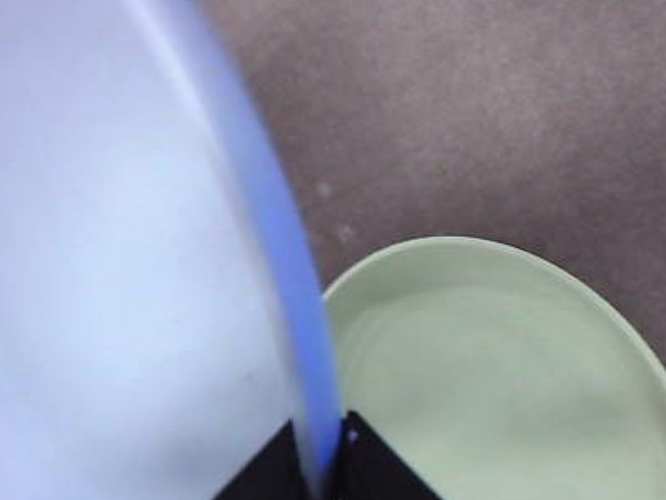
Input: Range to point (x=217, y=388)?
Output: ~142 millimeters
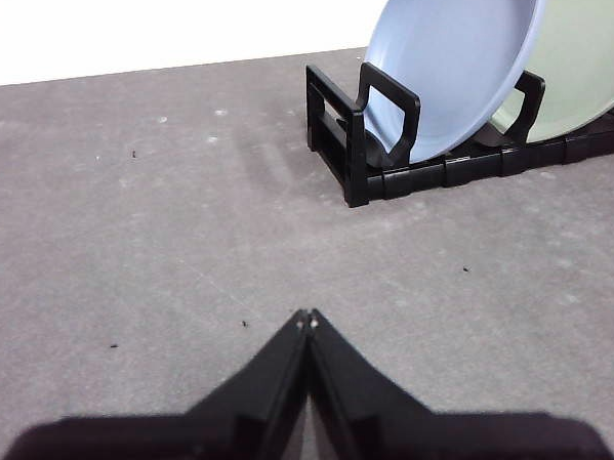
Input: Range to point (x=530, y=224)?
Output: ~341 millimeters
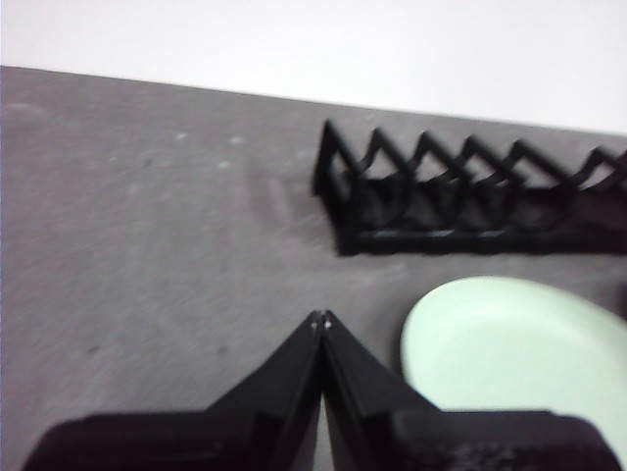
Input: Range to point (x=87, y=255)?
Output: ~326 millimeters
